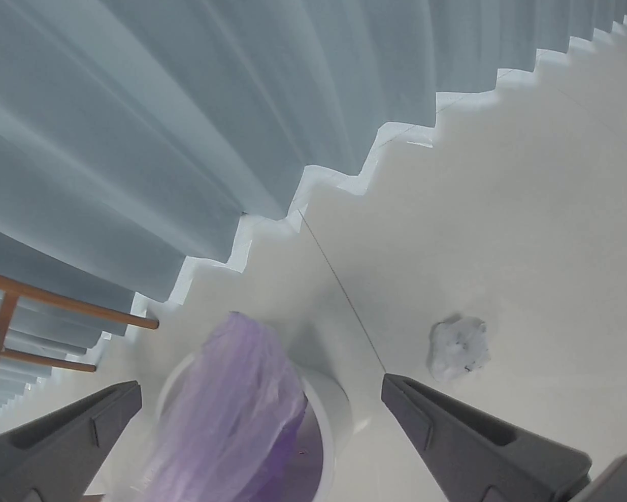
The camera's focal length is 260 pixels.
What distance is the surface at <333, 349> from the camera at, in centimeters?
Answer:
46.0 centimeters
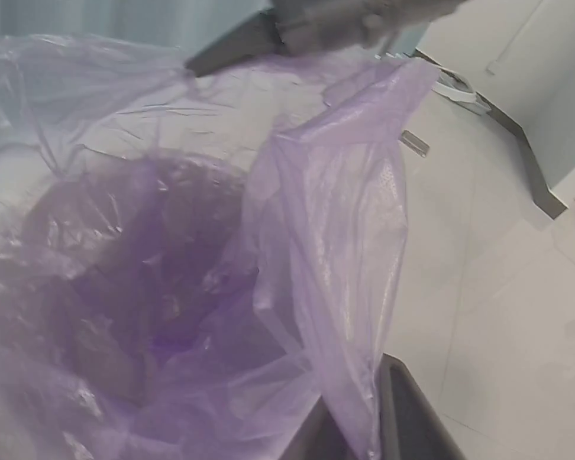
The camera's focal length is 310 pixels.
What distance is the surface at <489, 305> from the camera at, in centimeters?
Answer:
58.9 centimeters
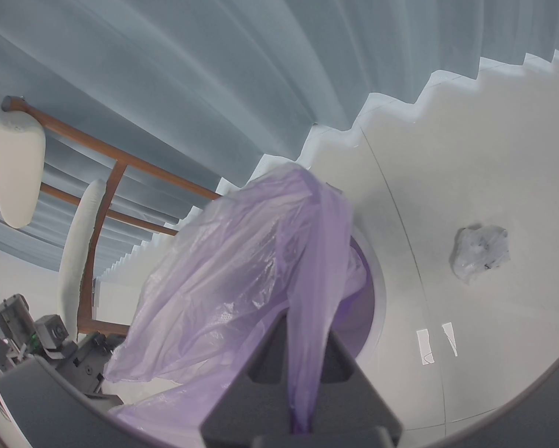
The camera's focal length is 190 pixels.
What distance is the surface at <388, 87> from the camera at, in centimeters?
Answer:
36.7 centimeters
